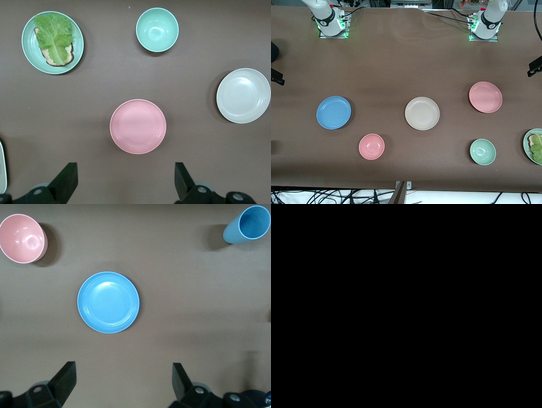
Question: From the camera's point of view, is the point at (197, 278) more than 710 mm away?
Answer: no

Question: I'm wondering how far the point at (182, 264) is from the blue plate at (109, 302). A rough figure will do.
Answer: 264 mm or so.

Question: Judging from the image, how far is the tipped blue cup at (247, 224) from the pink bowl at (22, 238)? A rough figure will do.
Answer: About 673 mm apart.

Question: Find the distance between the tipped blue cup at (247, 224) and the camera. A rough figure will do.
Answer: It's roughly 467 mm from the lens.

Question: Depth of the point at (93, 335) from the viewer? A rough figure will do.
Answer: About 561 mm from the camera.

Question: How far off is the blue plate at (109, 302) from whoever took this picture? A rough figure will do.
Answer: 537 mm or so.

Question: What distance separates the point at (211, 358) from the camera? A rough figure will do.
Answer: I'd estimate 561 mm.

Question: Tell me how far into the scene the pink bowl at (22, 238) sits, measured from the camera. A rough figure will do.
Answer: Around 502 mm.

